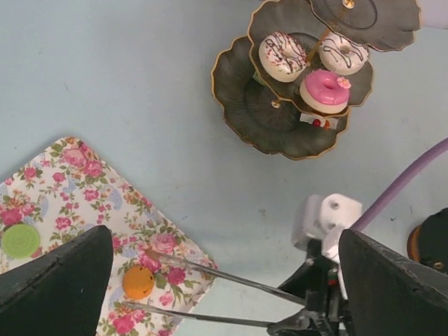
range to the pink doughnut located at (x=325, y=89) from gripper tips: 0.440 m
